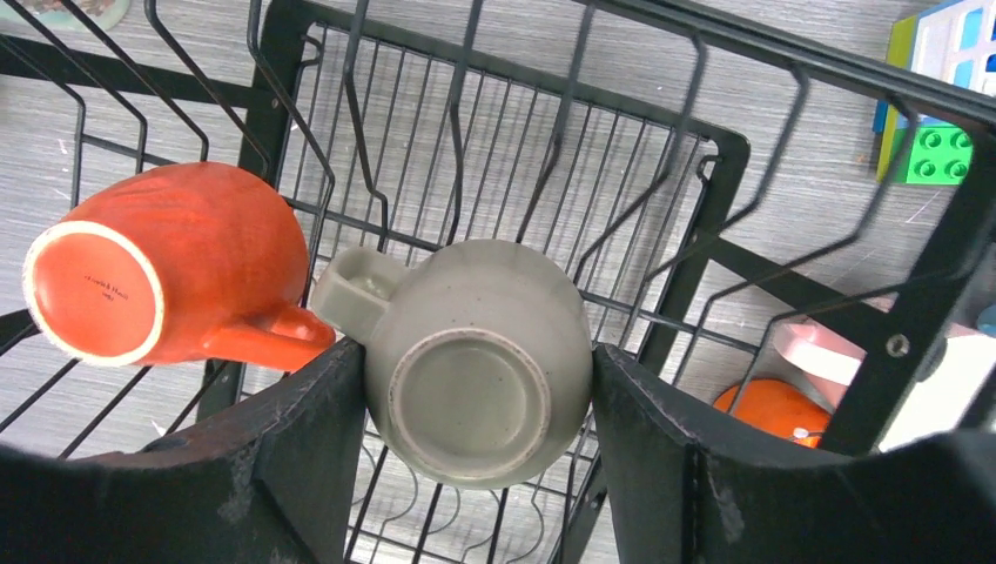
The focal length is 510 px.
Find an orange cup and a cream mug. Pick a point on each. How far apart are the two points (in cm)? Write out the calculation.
Orange cup: pixel (167, 269), depth ≈ 12.7 cm
Cream mug: pixel (468, 323), depth ≈ 11.7 cm
Gap across the image ≈ 7.7 cm
Depth gap = 12.7 - 11.7 = 1.0 cm
Total distance = sqrt(gap across the image^2 + depth gap^2) = sqrt(7.7^2 + 1.0^2) = 7.8 cm
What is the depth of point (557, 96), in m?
0.318
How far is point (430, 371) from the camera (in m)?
0.118
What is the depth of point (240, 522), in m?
0.067
